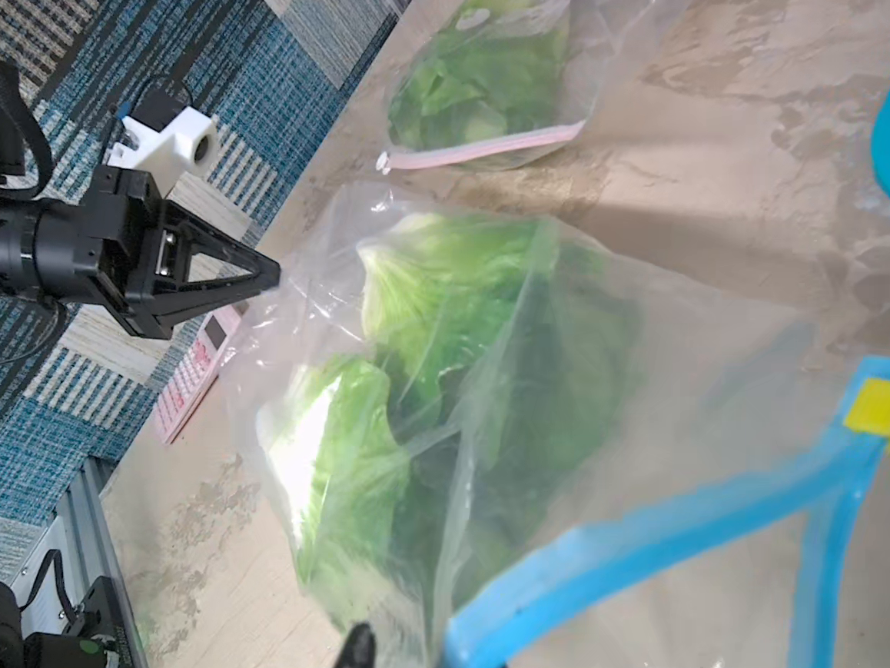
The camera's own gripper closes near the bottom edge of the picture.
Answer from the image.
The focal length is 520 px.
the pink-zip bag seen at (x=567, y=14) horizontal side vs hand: right
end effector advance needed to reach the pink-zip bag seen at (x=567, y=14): 12 inches
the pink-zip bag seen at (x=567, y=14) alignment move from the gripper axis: right by 3 inches, up by 5 inches
